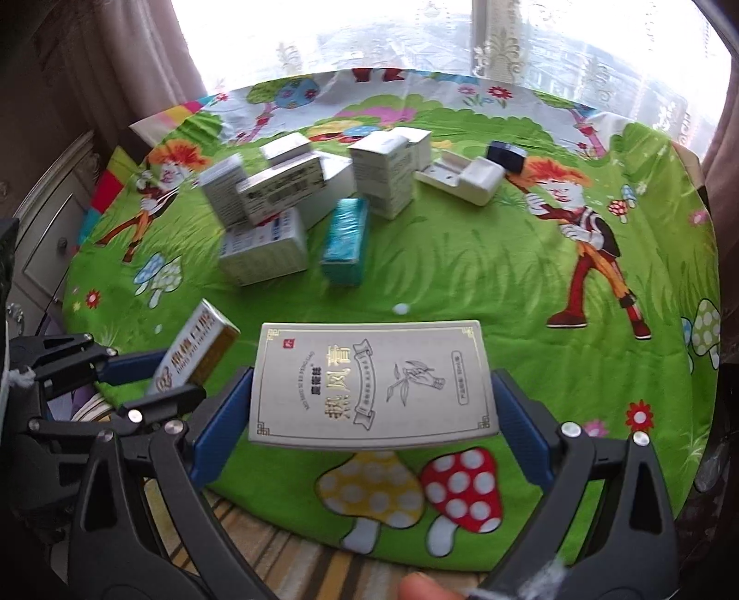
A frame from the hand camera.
The depth at point (302, 81) is eighteen inches.
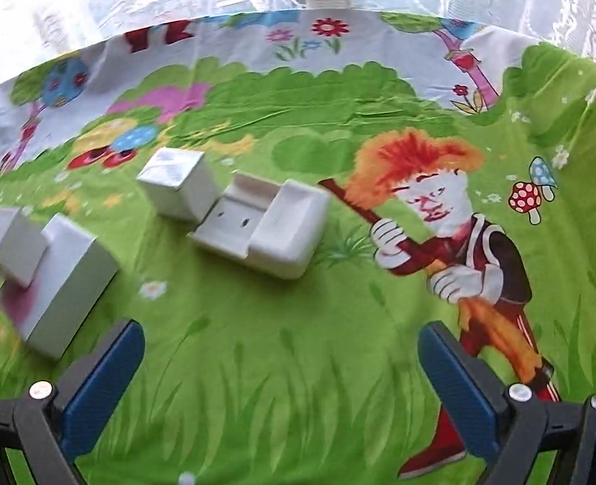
The depth at point (223, 349) is seven inches.
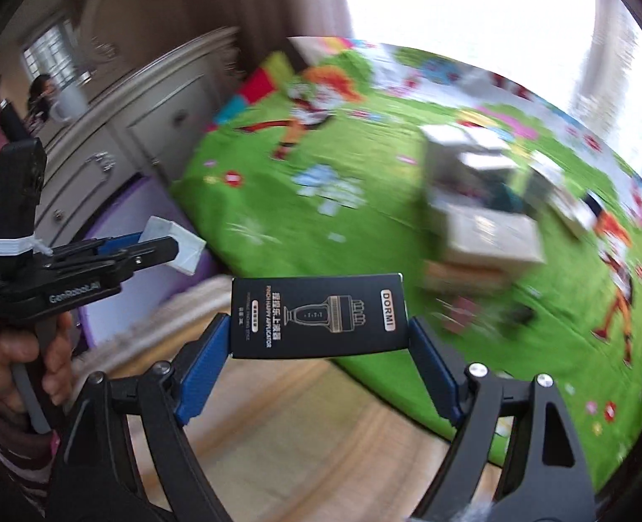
The depth at point (487, 388) is two inches.
